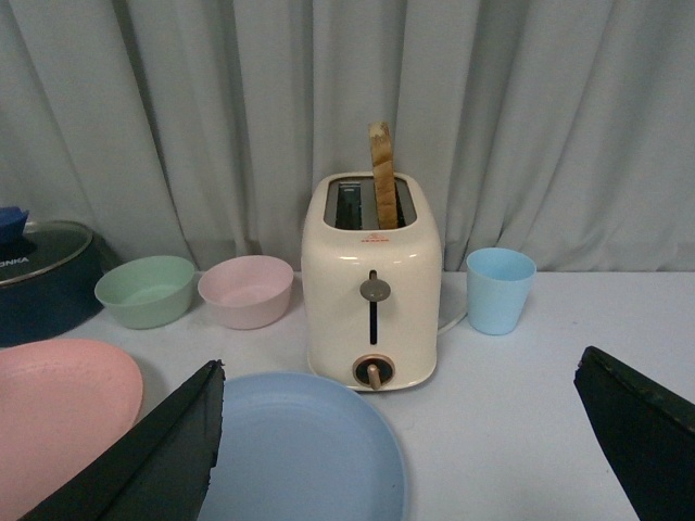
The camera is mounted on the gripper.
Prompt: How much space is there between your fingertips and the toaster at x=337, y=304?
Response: 277 mm

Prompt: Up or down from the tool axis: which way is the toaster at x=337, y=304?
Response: down

